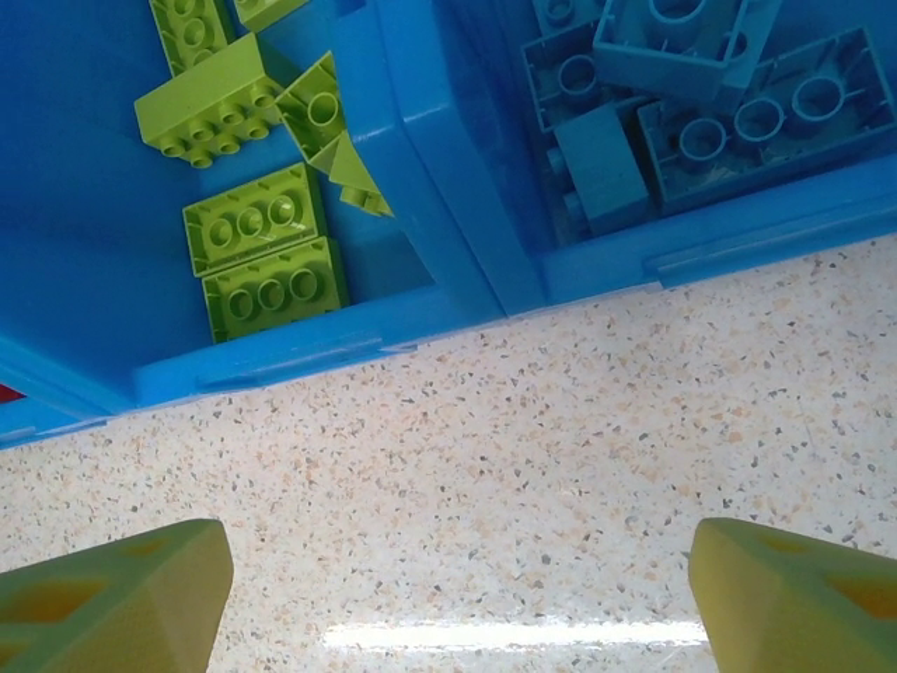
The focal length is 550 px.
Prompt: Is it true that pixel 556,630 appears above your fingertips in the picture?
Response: no

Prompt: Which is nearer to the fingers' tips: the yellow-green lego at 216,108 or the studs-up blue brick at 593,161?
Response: the studs-up blue brick

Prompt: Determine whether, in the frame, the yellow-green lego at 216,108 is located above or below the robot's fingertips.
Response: above

